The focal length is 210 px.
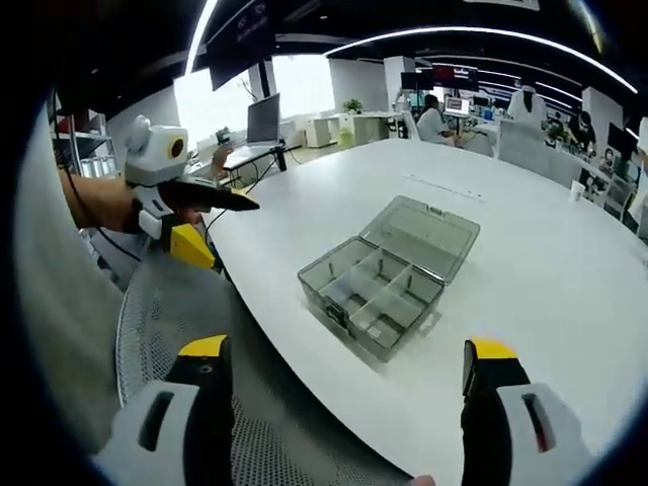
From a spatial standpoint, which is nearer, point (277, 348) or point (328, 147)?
point (277, 348)

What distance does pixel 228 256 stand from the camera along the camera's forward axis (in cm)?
41.9

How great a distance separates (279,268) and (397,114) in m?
3.930

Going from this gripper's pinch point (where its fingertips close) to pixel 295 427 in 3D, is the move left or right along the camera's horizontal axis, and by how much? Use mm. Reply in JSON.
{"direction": "left", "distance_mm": 58}

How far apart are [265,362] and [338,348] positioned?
0.099m

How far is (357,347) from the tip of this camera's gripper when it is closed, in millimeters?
130

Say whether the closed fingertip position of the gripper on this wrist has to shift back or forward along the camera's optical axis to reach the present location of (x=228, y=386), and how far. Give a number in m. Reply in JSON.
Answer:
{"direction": "back", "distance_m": 0.057}

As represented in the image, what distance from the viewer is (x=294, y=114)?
157.78 inches

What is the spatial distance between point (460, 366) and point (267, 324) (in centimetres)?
26.0

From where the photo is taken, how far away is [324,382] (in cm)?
20.7

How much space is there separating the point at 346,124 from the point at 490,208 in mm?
4021

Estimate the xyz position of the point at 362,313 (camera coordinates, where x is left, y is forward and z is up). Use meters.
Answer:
(-0.026, 0.232, -0.075)

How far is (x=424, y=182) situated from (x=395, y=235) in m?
0.369

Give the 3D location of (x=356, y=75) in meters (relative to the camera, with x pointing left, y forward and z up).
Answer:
(-0.450, 4.276, 4.513)

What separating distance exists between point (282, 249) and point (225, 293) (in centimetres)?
14.4

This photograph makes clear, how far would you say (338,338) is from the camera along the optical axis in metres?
0.252

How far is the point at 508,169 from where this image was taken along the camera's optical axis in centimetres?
70.4

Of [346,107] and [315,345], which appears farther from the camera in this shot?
[346,107]

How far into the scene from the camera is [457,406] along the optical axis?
6.08 inches

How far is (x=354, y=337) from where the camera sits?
0.240 metres

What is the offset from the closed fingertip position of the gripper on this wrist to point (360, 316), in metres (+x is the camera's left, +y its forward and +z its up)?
(-0.013, 0.104, -0.023)

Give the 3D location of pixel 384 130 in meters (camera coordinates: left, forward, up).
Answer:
(-0.951, 4.022, 2.500)

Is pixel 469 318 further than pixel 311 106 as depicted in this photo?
No

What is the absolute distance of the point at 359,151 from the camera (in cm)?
101.1

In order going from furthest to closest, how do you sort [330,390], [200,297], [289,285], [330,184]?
[330,184]
[289,285]
[200,297]
[330,390]

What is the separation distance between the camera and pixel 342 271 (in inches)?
13.55

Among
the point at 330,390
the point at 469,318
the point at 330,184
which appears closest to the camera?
the point at 330,390
